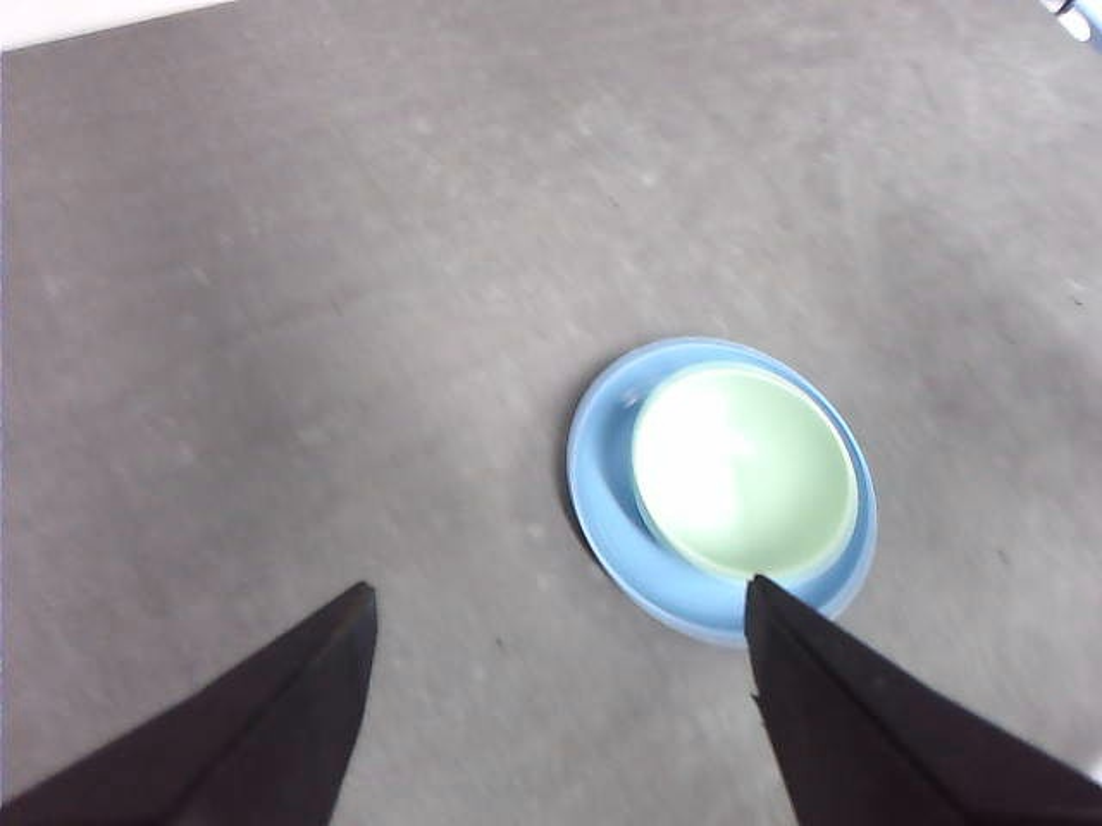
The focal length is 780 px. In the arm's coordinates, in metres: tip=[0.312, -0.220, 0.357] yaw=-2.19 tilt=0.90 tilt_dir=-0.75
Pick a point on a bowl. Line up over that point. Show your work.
Bowl: pixel (744, 470)
Where the gripper would land: (461, 793)
Gap right in the image: about 0.174 m
Gap up in the image: about 0.194 m
Image right, in the arm's axes = (cos(yaw), sin(yaw)) = (cos(-2.19), sin(-2.19)) = (-0.580, -0.814)
Image up, in the arm's axes = (-sin(yaw), cos(yaw)) = (0.814, -0.580)
Move = gap right * image right + gap up * image up = 0.174 * (-0.580, -0.814) + 0.194 * (0.814, -0.580) = (0.057, -0.254) m
New position = tip + move = (0.312, -0.220) + (0.057, -0.254) = (0.369, -0.474) m
Distance to move = sqrt(0.057^2 + (-0.254)^2) = 0.260 m
Lined up before the move (within 0.02 m)? 0.260 >= 0.02, so no
